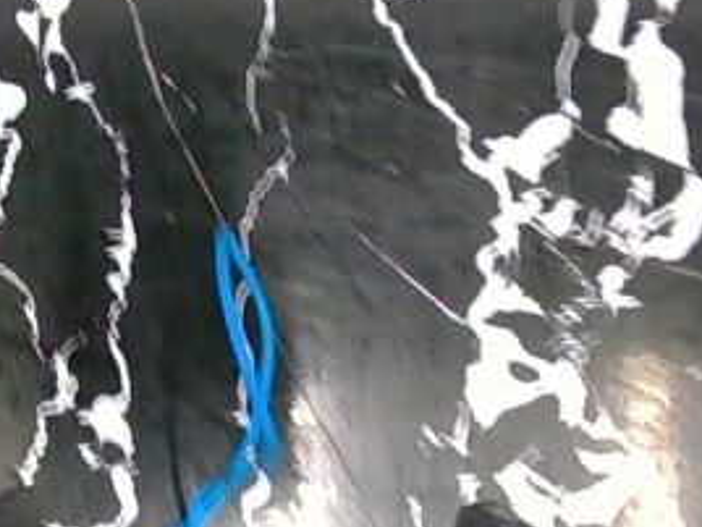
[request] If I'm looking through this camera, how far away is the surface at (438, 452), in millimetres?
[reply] 231
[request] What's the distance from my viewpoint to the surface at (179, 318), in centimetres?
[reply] 22
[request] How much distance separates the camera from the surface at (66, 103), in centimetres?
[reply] 21
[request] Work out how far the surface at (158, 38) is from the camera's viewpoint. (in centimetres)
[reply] 21
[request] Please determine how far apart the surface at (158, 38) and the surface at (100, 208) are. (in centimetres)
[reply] 4
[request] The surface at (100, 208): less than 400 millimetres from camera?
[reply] yes
